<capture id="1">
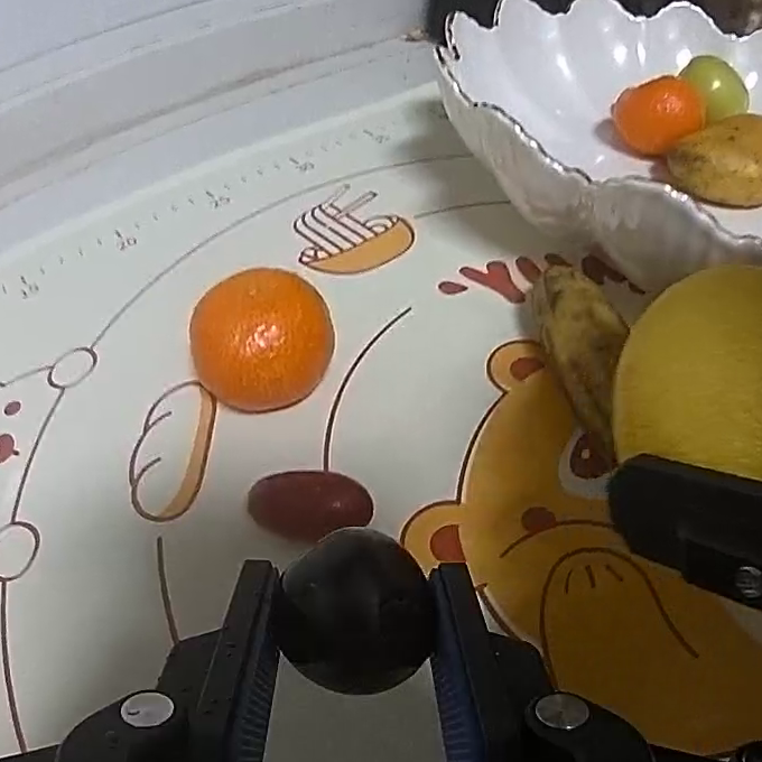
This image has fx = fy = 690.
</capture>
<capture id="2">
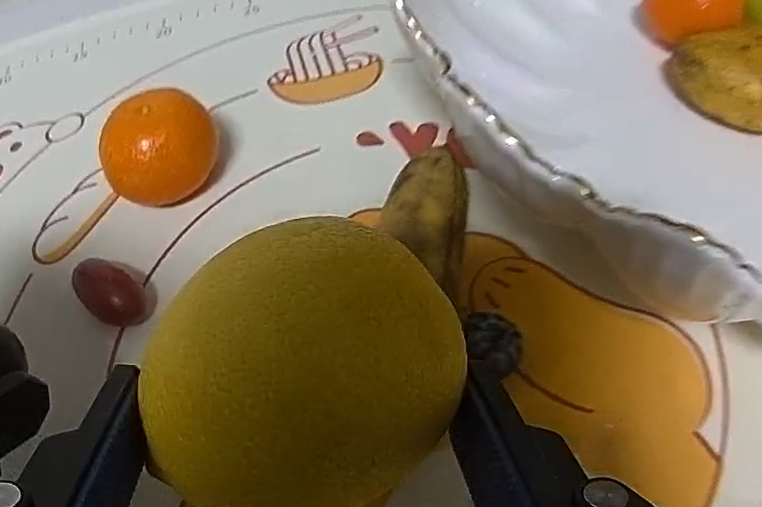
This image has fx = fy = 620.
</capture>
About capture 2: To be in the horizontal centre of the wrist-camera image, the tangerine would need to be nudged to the right.
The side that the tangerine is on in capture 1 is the left.
